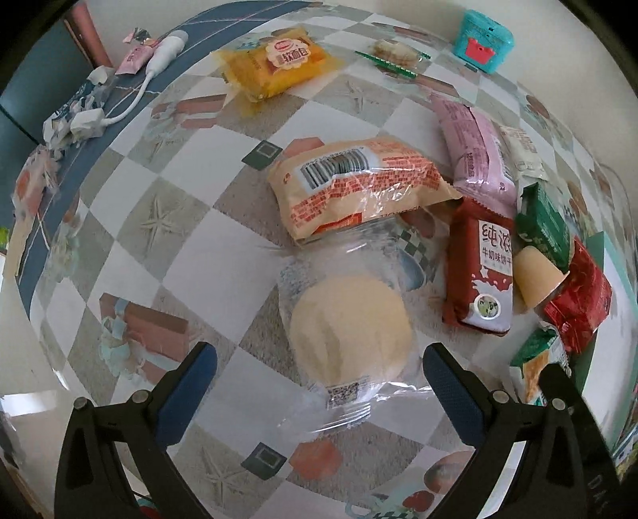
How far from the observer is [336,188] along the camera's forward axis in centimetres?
10.7

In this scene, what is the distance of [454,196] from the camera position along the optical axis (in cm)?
12.3

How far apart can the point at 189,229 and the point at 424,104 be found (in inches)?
8.89

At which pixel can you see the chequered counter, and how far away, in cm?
(191, 256), 14.0 cm

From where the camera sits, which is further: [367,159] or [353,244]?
[353,244]

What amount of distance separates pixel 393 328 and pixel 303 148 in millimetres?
132

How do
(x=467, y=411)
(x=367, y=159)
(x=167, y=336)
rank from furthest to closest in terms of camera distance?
(x=167, y=336)
(x=367, y=159)
(x=467, y=411)

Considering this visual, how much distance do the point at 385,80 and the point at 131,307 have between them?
11.47 inches

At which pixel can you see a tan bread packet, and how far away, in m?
(355,184), 0.108 m

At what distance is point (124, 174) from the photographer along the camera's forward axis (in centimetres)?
15.4

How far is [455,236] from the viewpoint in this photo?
5.19 inches

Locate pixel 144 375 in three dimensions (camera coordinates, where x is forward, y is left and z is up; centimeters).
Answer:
(12.3, 11.6, -6.7)

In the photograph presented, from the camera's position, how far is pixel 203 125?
0.534 feet

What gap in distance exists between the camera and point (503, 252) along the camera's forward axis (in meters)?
0.12

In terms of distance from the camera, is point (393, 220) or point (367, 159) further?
point (393, 220)

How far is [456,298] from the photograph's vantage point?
4.78 inches

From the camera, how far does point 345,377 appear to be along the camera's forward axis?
0.10 m

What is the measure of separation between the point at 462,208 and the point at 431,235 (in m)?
0.03

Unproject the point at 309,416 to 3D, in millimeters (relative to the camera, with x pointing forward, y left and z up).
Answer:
(122, 5, -80)

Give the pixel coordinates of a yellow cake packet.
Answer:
(279, 64)
